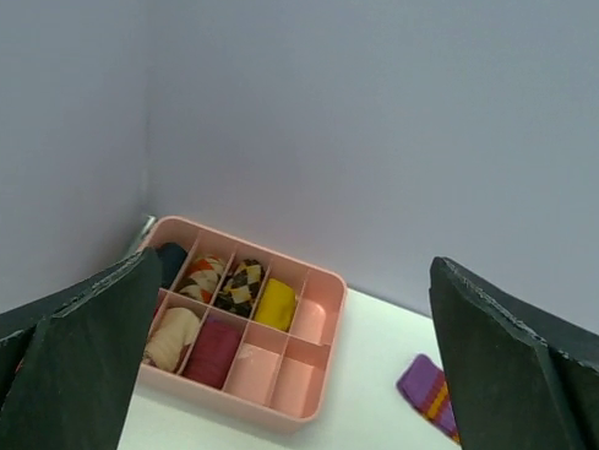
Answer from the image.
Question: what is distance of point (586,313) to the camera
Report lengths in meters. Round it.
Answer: Estimated at 0.74 meters.

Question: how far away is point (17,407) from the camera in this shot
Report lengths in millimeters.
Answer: Somewhere near 81 millimeters.

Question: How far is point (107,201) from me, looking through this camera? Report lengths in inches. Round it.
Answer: Roughly 26 inches.

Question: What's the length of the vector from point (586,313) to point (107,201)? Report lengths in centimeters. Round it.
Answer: I'd say 74 centimeters.

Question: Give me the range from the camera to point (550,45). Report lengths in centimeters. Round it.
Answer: That's 48 centimeters.

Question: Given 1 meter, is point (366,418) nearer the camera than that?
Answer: Yes.

